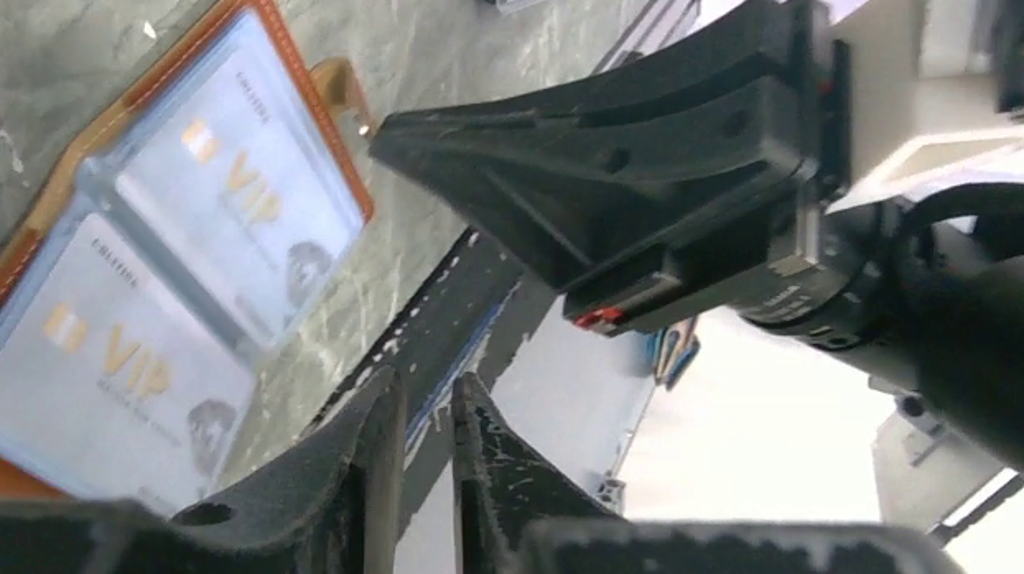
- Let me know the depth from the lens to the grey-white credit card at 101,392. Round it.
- I'd estimate 17 cm.
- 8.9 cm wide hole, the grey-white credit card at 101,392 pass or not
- yes
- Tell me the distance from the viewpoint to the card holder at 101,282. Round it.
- I'd estimate 17 cm.
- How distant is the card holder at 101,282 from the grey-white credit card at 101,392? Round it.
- Best guess: 3 cm.
